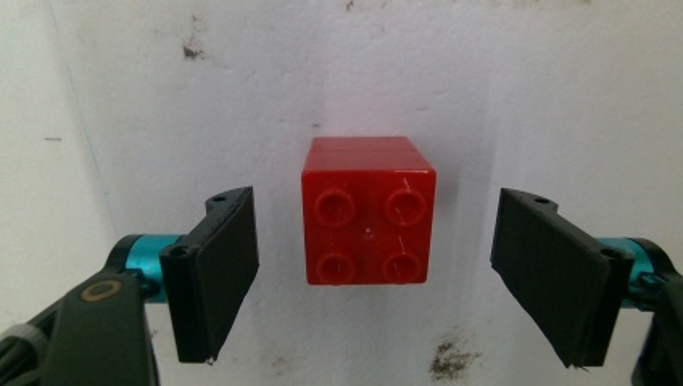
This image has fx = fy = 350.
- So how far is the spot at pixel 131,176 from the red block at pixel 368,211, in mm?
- about 88 mm
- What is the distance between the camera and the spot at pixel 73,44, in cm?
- about 10.5 cm
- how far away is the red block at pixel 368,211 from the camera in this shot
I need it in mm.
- about 82 mm
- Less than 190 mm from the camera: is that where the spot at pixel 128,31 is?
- yes
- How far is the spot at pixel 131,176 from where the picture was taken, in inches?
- about 4.7 in
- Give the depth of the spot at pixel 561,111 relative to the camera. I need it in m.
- about 0.115 m
